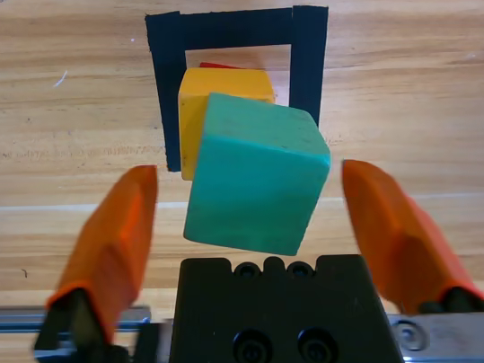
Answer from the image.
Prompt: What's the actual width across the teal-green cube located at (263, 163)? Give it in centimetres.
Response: Best guess: 3.9 cm.

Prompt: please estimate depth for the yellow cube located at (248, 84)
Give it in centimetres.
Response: Maybe 15.0 cm.

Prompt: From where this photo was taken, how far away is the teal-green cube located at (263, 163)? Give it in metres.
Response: 0.104 m or so.

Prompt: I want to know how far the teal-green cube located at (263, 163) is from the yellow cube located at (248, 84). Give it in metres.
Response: Roughly 0.056 m in a straight line.

